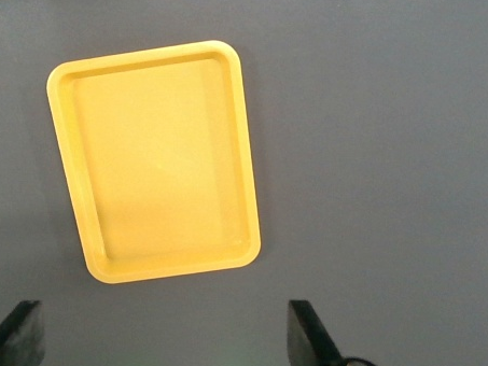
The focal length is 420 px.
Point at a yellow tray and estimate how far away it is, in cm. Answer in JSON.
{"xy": [152, 129], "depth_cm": 60.7}
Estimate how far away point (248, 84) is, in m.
0.592
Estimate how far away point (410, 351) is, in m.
0.697
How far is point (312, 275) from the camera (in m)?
0.664
